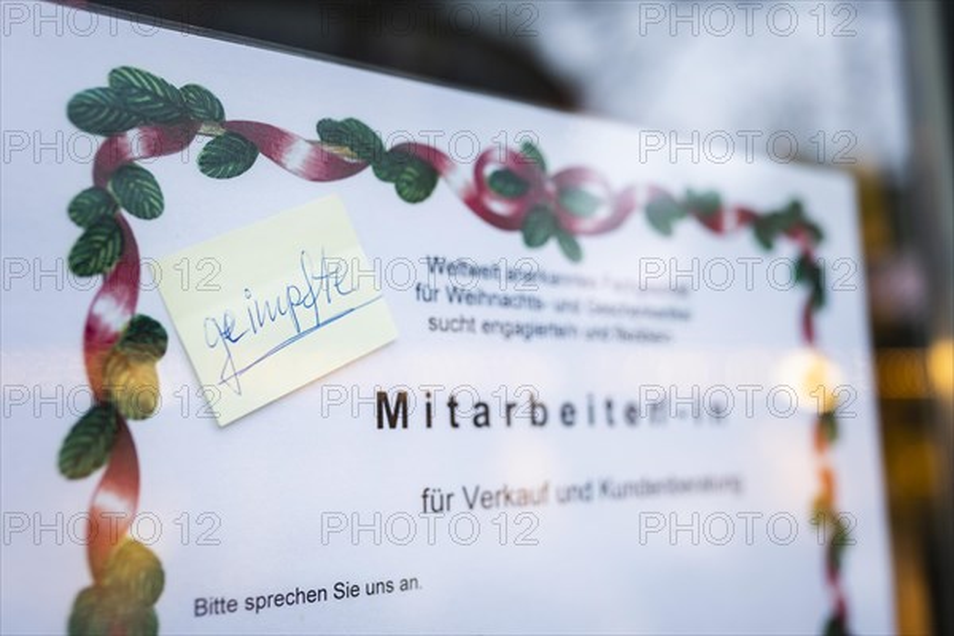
Tell me if the yellow sticky note is nearer to the camera than 0.93 meters. yes
How far is the surface at [649, 504] away from the yellow sticky note located at [274, 306]? Use m. ~0.215 meters
I want to know how far the surface at [649, 504] is from the camera. Use m. ~0.700 meters
